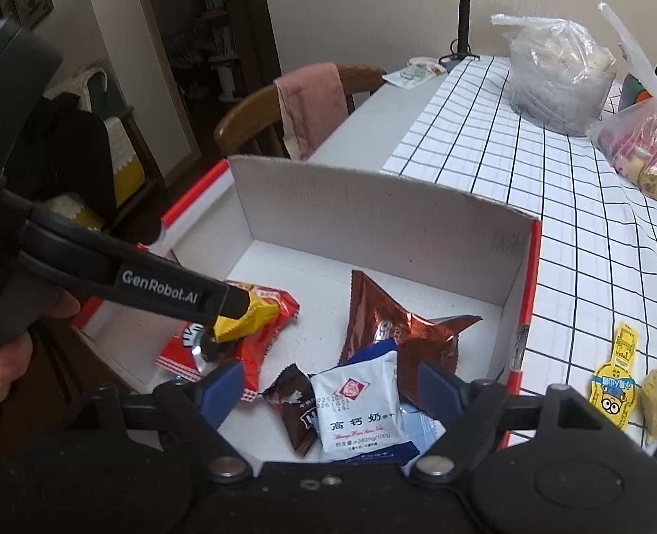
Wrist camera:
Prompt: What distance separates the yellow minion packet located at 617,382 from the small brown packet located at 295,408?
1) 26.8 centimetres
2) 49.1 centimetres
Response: 1

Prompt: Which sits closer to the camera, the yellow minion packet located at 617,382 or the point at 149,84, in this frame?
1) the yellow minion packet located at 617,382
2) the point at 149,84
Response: 1

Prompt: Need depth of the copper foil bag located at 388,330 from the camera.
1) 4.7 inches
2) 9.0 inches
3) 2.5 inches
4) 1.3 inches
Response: 2

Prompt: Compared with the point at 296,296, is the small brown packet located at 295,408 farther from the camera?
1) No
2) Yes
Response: 1

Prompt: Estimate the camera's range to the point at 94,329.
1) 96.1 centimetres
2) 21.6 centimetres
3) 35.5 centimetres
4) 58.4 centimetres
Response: 2

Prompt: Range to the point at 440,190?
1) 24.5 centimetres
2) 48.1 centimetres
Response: 1

